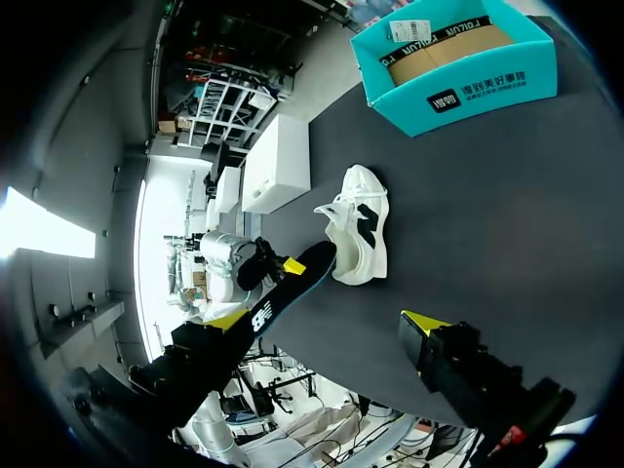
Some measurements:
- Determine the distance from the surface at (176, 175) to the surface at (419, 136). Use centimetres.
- roughly 517.1 centimetres
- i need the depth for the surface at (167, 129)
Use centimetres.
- roughly 307.7 centimetres
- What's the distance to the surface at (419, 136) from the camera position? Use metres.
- roughly 0.388 metres
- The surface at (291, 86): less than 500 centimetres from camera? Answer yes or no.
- yes
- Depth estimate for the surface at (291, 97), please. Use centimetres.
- roughly 270.7 centimetres
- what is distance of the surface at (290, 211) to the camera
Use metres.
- roughly 0.821 metres
